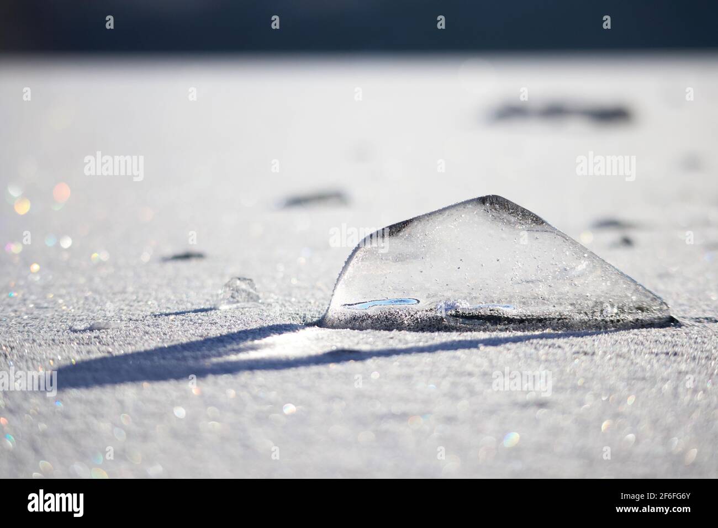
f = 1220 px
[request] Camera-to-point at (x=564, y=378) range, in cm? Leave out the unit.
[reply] 40.7
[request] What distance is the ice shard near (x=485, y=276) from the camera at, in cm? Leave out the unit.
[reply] 45.5
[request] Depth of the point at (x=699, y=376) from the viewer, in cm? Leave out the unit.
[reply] 41.0
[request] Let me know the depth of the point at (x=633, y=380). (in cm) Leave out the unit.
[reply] 40.5
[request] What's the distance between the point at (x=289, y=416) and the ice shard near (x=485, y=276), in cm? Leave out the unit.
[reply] 10.7
